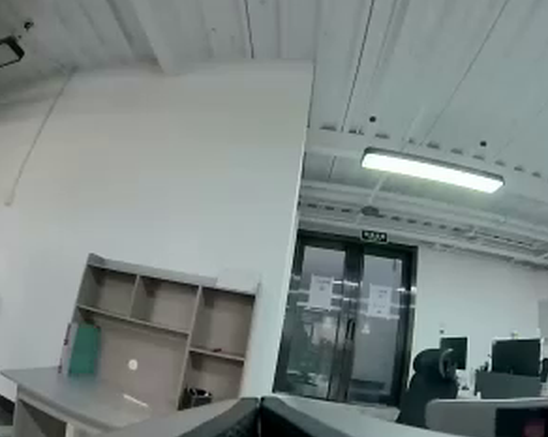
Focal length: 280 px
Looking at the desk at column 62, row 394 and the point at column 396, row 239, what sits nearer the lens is the desk at column 62, row 394.
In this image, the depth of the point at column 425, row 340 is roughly 3.46 m.
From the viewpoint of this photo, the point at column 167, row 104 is 1.76 m away.
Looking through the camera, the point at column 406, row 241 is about 3.84 m away.
